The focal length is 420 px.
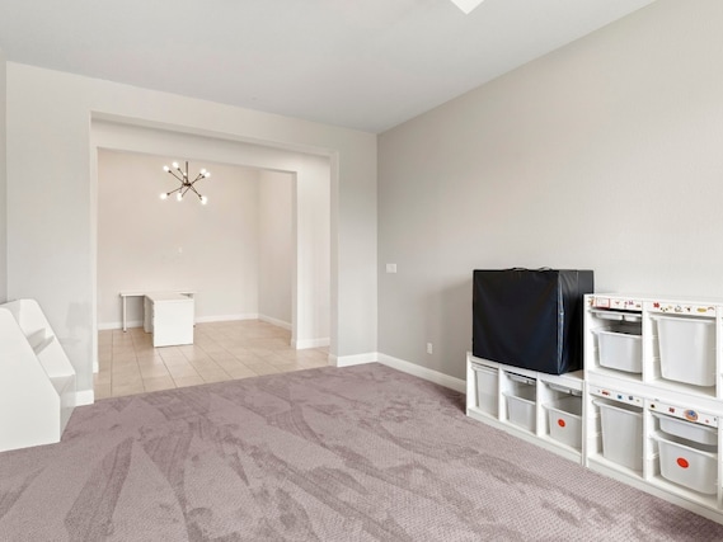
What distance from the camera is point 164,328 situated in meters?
5.81

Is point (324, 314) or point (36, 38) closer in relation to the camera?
point (36, 38)

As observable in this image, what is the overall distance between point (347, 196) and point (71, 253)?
9.08 ft

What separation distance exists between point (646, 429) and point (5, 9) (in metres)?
4.37

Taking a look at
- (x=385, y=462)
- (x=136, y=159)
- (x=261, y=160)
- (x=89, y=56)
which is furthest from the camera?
(x=136, y=159)

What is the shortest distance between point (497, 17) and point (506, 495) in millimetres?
2776

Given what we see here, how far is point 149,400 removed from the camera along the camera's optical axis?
11.5 feet

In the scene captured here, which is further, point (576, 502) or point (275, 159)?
point (275, 159)

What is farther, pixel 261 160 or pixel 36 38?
pixel 261 160

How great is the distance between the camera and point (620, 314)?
2.41 m

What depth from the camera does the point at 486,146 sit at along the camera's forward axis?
11.8 feet

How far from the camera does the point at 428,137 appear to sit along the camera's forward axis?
13.8ft

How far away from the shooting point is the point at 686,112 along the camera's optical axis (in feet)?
7.87

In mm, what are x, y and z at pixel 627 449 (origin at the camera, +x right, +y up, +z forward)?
(1432, -969, 2309)

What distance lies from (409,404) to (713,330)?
2087 millimetres

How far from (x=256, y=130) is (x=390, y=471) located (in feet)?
11.1

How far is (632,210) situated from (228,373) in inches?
153

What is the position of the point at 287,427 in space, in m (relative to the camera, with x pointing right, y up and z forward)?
(-0.53, -1.12, 2.96)

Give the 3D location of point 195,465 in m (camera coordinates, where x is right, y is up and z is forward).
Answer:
(-0.97, -1.13, 2.38)

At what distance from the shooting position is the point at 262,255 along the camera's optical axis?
865cm

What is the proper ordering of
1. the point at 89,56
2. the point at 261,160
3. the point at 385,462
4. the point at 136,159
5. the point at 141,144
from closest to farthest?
the point at 385,462 < the point at 89,56 < the point at 141,144 < the point at 261,160 < the point at 136,159

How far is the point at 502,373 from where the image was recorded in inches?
118

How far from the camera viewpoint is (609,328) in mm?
2633
